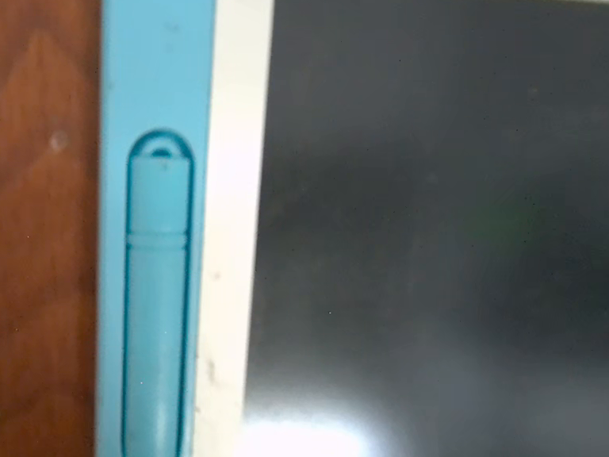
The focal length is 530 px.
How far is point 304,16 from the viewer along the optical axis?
0.293ft

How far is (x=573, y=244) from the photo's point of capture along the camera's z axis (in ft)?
0.374

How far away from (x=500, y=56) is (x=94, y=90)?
64 millimetres

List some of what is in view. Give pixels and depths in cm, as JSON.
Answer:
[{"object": "blue stylus", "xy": [155, 321], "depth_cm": 8.1}]

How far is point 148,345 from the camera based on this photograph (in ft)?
0.265

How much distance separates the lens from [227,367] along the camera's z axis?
0.288ft

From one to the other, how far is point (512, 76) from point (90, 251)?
7.2cm

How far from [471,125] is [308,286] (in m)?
0.035

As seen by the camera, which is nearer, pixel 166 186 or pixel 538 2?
pixel 166 186

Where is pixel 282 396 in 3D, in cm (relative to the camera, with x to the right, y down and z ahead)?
(-0.4, 2.7, 9.3)

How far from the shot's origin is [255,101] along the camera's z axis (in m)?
0.086

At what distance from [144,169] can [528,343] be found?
76 millimetres

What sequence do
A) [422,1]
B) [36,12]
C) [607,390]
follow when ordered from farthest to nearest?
1. [607,390]
2. [422,1]
3. [36,12]

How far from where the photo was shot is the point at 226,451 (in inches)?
3.49

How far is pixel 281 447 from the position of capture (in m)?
0.093

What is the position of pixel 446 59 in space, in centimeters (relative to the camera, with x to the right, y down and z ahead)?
(1.9, -2.4, 10.0)

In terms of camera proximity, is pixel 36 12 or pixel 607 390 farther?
pixel 607 390

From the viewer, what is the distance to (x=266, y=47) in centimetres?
8.6
